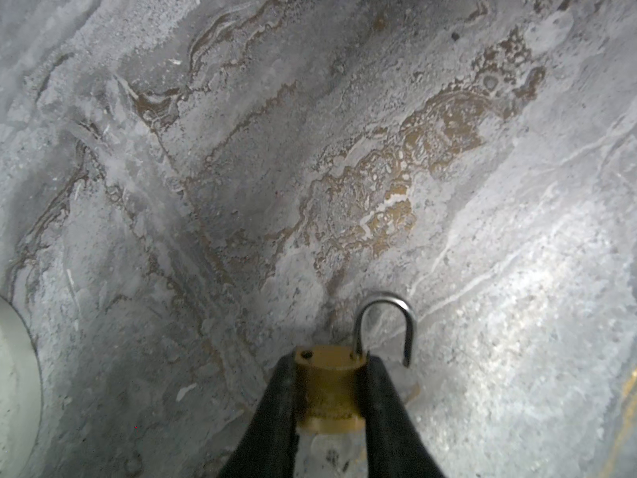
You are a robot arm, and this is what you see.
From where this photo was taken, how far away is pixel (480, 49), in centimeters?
Pixel (480, 49) sits about 10.0 cm away.
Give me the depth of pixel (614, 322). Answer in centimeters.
Looks like 9.0 cm.
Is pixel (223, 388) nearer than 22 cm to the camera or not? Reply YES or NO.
YES
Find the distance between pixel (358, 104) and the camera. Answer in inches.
4.5 in or so.
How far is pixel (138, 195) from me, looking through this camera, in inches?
Pixel (138, 195) sits about 5.9 in away.
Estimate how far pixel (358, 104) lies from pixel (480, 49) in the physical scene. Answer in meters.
It's about 0.052 m.
